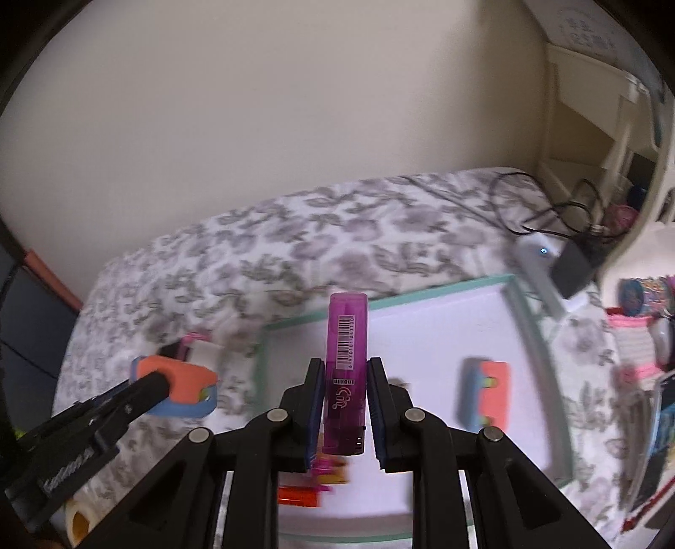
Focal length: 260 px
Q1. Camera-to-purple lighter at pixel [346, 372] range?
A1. 11.7 cm

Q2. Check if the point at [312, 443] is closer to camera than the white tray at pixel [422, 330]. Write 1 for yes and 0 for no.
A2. 1

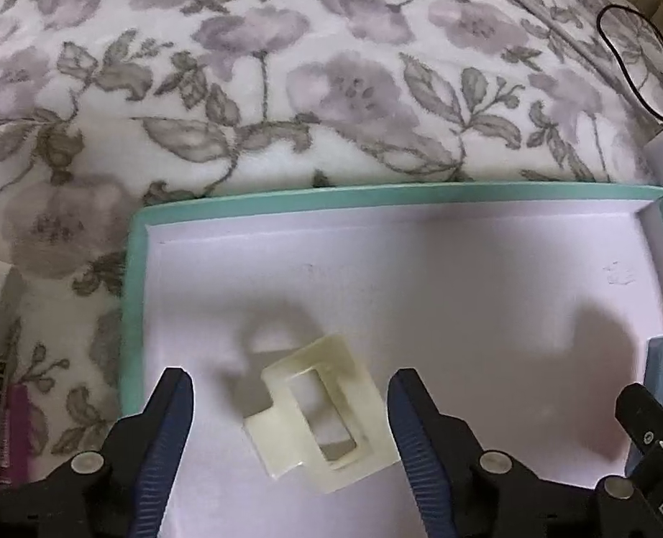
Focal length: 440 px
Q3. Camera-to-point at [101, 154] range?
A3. 19.3 cm

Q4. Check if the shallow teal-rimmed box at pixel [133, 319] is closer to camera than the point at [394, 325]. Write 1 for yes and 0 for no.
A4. 1

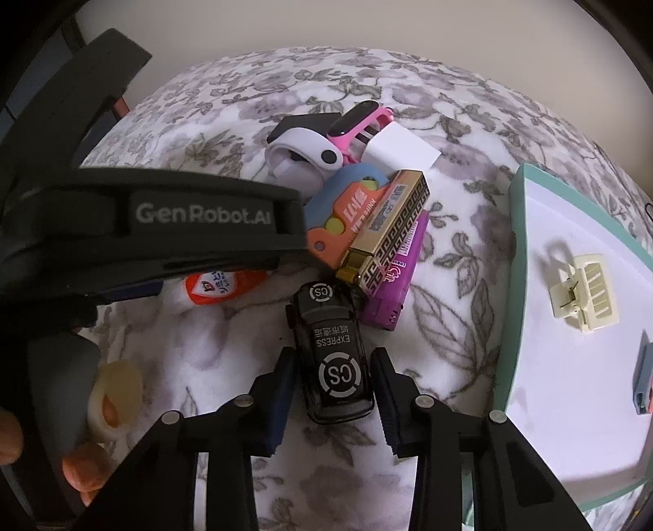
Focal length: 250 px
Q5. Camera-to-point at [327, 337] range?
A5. 10.9 cm

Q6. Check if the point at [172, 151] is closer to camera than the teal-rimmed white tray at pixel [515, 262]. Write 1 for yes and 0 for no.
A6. 0

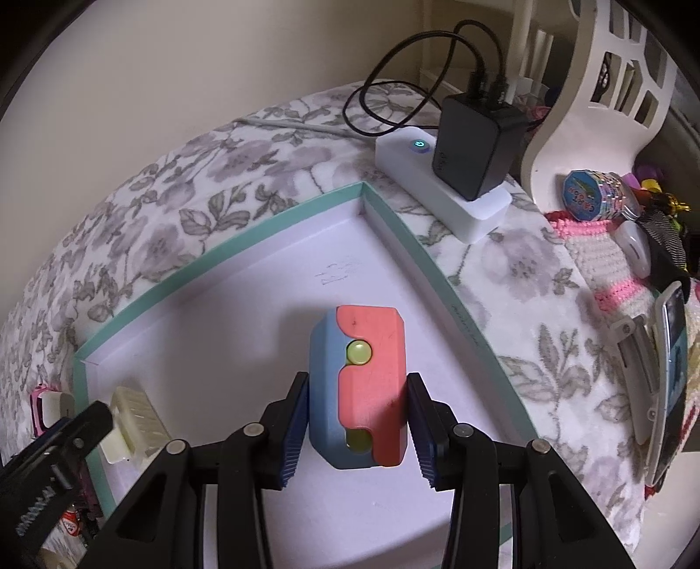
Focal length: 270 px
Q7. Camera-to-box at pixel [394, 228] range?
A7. 16.1 cm

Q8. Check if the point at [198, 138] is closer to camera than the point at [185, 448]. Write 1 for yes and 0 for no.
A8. 0

